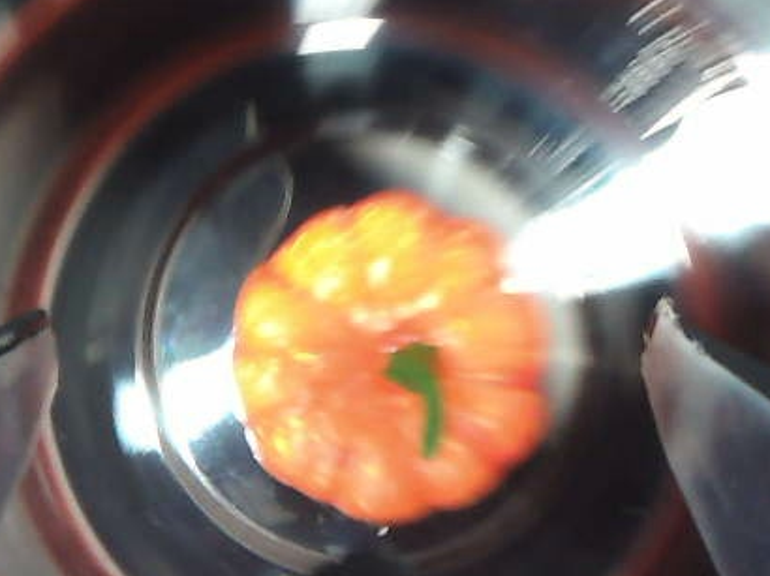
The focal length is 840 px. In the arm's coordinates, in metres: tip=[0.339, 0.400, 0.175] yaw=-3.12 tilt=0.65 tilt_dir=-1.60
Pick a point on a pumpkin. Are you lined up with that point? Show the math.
Pumpkin: at (391, 355)
Spot straight below the gripper: (339, 356)
Error right in the image ≈ 0.011 m
Error up in the image ≈ 0.001 m
Image right, in the arm's axes = (cos(yaw), sin(yaw)) = (cos(-3.12), sin(-3.12)) = (-1.000, -0.022)
Image up, in the arm's axes = (-sin(yaw), cos(yaw)) = (0.022, -1.000)
Move = error right × image right + error up × image up = 0.011 × (-1.000, -0.022) + 0.001 × (0.022, -1.000) = (-0.011, -0.001) m
New position = tip + move = (0.339, 0.400) + (-0.011, -0.001) = (0.328, 0.399) m
Length of the move = √((-0.011)² + (-0.001)²) = 0.011 m
Lined up (within 0.02 m)? 0.011 < 0.02, so yes
